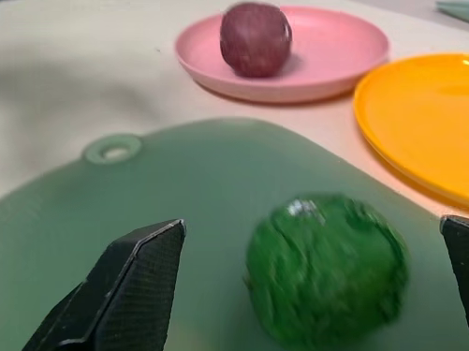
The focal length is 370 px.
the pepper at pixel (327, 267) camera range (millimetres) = 115
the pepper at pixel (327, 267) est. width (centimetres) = 5.5
